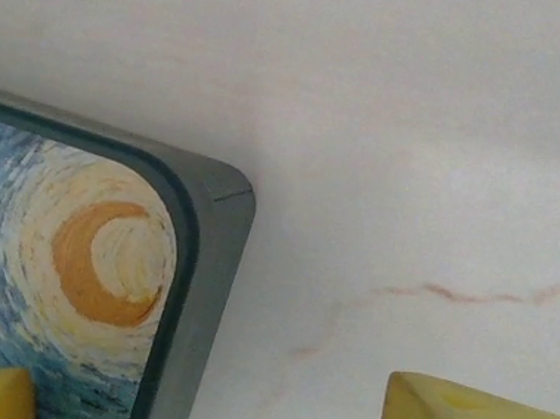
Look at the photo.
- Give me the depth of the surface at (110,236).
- 8.8 cm
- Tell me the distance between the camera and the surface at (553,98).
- 15.3 cm
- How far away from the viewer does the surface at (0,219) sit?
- 9.1 cm
